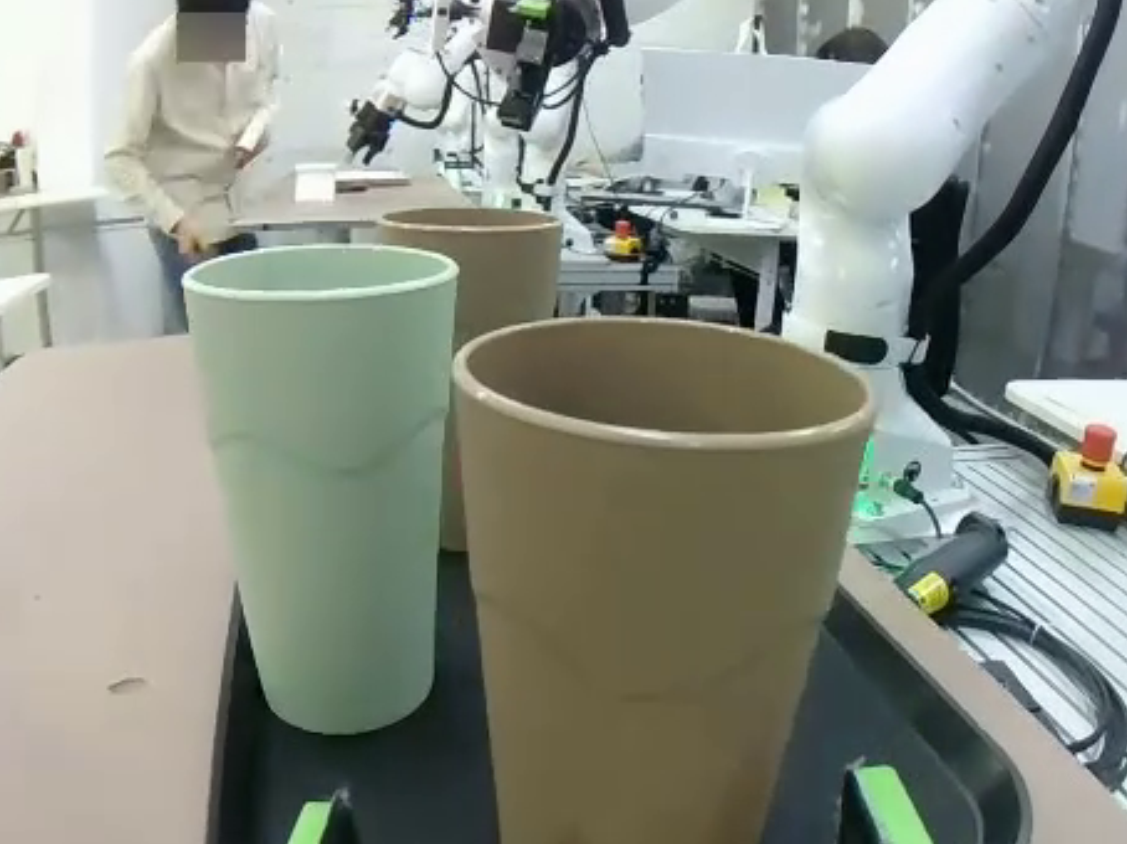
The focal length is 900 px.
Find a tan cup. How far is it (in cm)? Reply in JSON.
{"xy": [661, 467], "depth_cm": 14.2}
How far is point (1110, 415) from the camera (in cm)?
97.5
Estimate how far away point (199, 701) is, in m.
0.31
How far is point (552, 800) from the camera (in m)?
0.19
